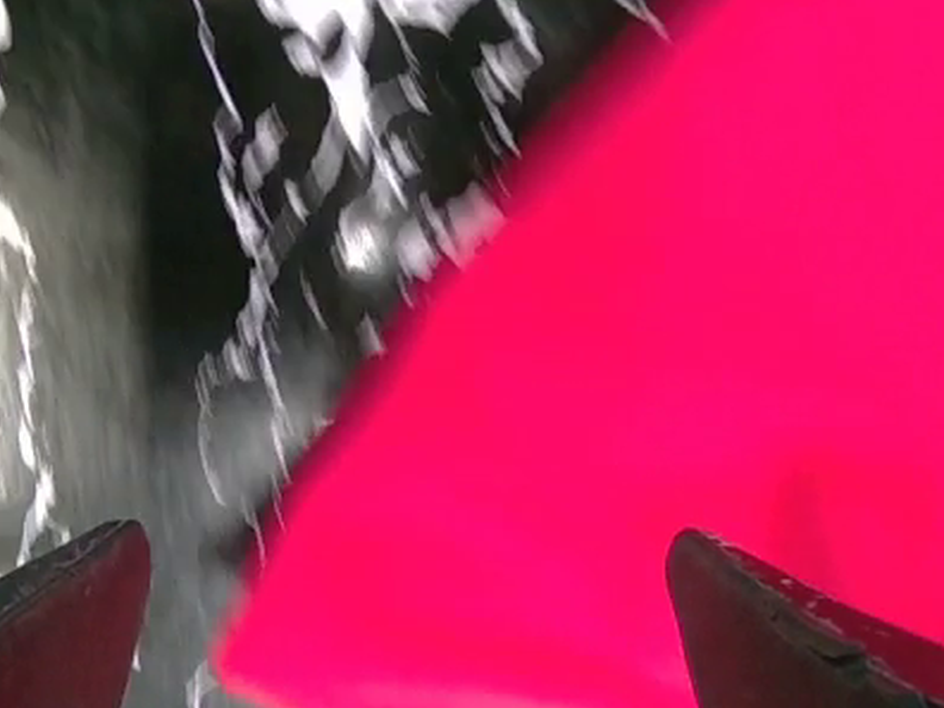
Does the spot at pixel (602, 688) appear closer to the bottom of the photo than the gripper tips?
yes
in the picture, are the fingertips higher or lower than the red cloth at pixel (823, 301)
lower
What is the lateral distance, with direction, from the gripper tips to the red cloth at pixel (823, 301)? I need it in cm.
8.0 right
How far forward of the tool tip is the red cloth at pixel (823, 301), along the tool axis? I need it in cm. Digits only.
5.6
